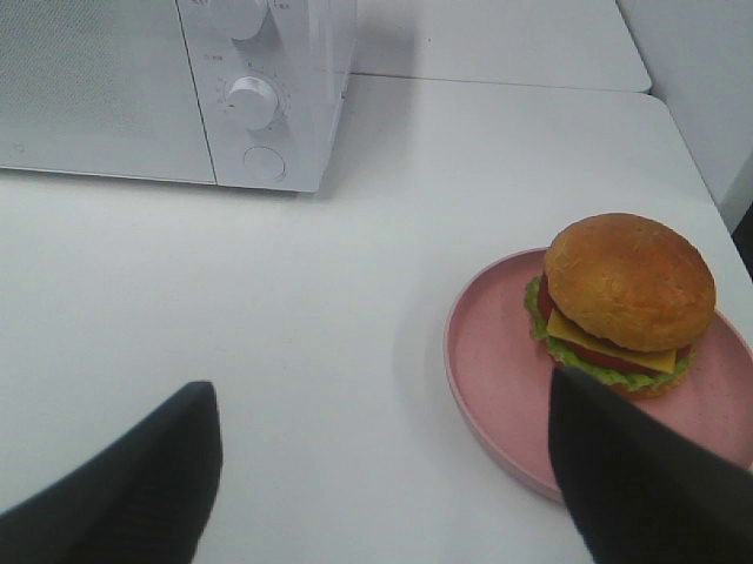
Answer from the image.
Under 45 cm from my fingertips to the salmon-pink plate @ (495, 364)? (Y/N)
Y
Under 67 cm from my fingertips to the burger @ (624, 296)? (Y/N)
Y
